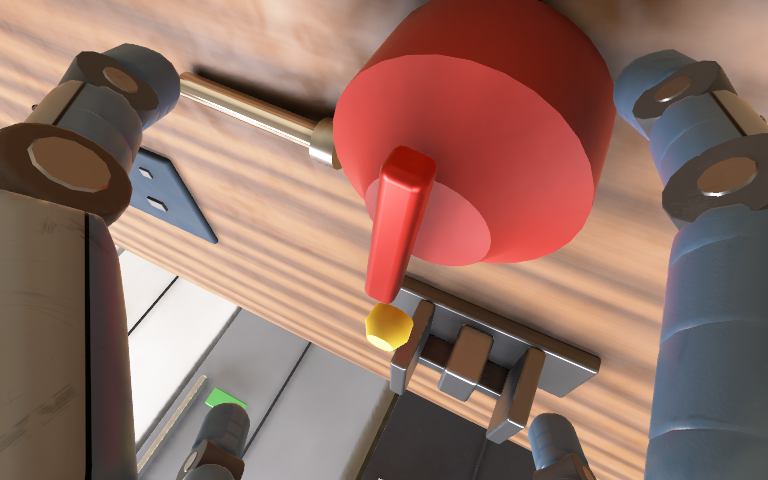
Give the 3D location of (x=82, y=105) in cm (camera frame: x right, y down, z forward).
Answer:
(-6.4, -2.9, 9.0)

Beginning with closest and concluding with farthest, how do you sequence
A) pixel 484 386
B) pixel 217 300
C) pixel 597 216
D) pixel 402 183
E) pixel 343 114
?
pixel 402 183
pixel 343 114
pixel 597 216
pixel 484 386
pixel 217 300

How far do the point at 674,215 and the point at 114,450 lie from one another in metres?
0.094

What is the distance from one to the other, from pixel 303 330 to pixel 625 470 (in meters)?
0.452

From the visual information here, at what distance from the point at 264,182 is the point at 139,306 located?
7.433 ft

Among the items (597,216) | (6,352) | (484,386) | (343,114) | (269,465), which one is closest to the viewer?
(6,352)

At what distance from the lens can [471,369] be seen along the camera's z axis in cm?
32.2

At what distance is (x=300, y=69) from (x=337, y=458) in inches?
75.58

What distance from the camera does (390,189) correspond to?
0.122 metres

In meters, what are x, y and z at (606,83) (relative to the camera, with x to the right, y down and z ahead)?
(0.082, -0.057, 0.155)

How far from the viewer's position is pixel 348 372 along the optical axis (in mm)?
2039

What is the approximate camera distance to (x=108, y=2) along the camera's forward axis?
0.258 meters

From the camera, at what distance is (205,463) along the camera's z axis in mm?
172

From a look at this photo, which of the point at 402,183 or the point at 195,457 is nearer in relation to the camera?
the point at 402,183

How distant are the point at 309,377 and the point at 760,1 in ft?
6.854

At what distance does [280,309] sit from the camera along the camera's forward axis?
24.43 inches

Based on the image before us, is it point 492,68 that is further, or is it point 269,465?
point 269,465

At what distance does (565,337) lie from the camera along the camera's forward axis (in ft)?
1.048

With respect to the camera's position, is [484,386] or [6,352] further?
[484,386]

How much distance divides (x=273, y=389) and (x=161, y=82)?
6.790 ft

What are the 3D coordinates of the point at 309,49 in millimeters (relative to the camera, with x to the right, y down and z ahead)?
(-38, -97, 215)

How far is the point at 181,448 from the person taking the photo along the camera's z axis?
185.9cm

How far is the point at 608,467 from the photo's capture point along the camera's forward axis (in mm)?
504
